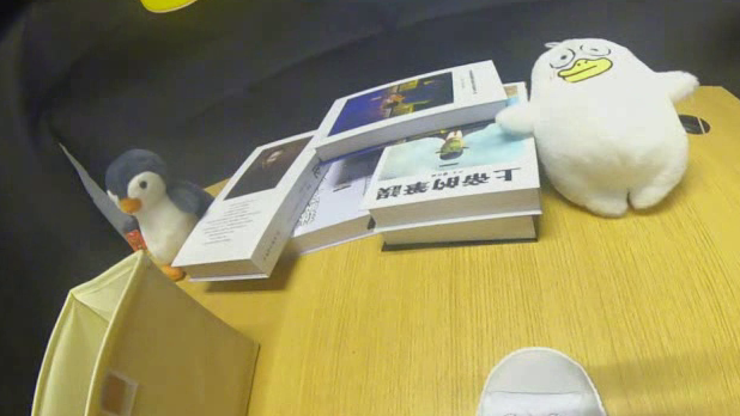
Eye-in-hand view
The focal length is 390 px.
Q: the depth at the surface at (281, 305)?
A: 42.5 centimetres
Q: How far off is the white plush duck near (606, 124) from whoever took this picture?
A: 28.5 centimetres
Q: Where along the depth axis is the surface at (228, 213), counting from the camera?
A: 51.3 centimetres
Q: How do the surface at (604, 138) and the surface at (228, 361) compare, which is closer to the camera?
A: The surface at (604, 138)
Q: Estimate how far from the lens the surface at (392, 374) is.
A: 29.6 centimetres
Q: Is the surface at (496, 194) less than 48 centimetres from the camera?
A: Yes
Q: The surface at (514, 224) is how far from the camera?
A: 33.8 centimetres
